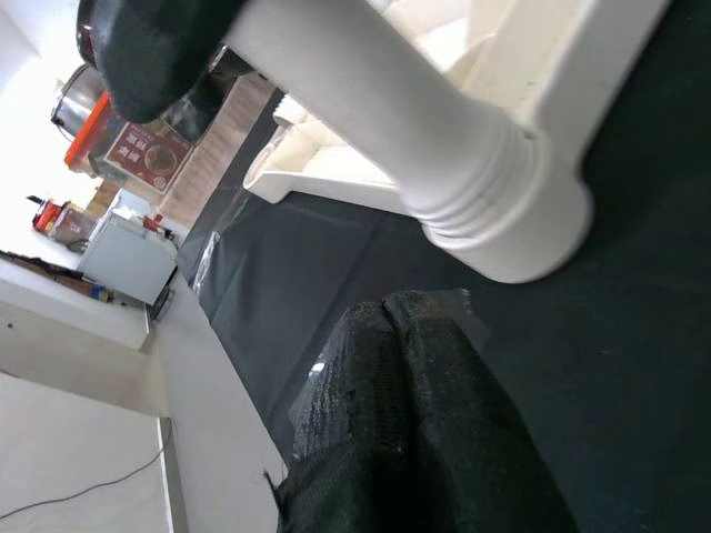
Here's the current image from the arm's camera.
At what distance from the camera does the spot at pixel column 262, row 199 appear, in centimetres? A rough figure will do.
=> Approx. 48 cm
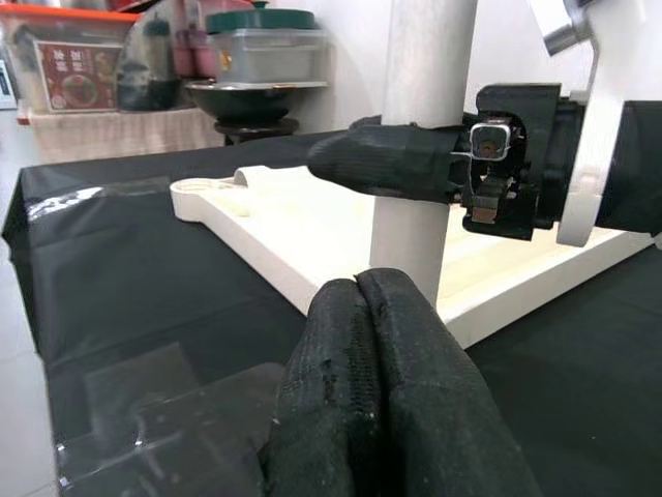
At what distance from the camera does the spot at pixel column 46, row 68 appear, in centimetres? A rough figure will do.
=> Approx. 99 cm
